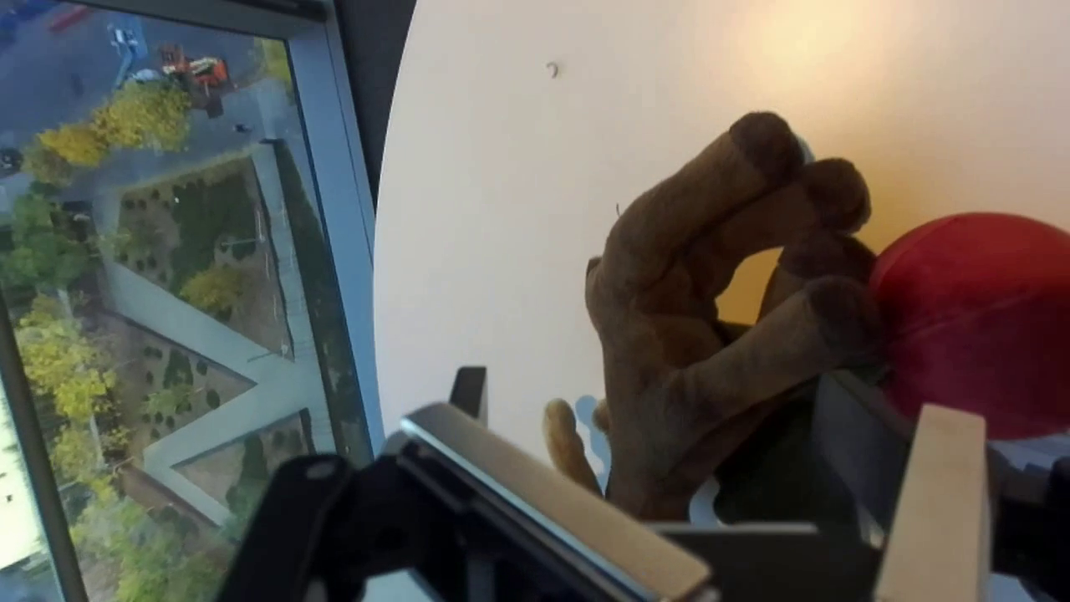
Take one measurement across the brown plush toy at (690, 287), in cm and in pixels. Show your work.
Actual size ≈ 9.7 cm
Opposite edges: (623, 213), (784, 392)
Size in pixels = √((784 - 623)² + (392 - 213)²) = 241 px
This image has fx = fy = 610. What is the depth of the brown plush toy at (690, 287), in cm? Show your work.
Depth = focal length × actual size / size in pixels = 610 × 9.7 / 241 = 24.6 cm
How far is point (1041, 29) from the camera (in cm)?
21.3
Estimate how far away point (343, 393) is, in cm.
236.5
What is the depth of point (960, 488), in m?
0.10
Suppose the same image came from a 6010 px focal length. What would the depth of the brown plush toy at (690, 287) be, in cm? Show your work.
Depth = focal length × actual size / size in pixels = 6010 × 9.7 / 241 = 241.9 cm
